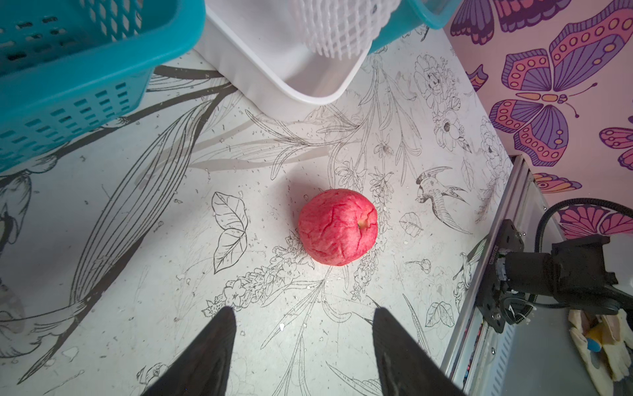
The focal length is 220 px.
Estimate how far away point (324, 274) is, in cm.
23.8
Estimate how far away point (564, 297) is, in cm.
31.4
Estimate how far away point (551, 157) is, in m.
0.51
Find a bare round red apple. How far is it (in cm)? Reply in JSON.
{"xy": [339, 216], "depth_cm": 18.3}
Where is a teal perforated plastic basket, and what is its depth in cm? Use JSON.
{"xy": [89, 36], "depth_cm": 17.1}
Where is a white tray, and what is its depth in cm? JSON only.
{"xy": [258, 68], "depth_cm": 17.1}
